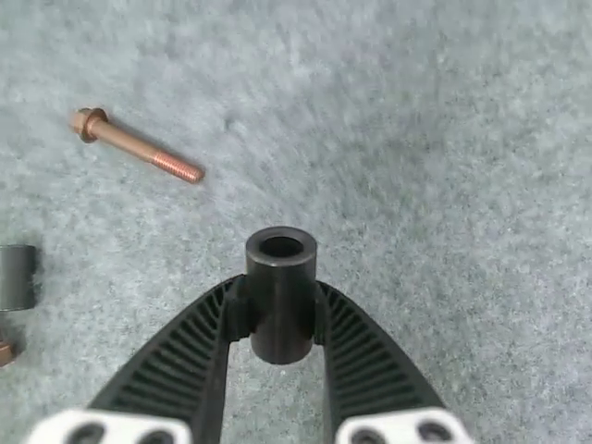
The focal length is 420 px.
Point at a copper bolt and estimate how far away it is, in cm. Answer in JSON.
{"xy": [89, 124], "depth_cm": 22.7}
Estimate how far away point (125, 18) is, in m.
0.25
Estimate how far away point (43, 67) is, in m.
0.25
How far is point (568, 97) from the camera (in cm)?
22.3
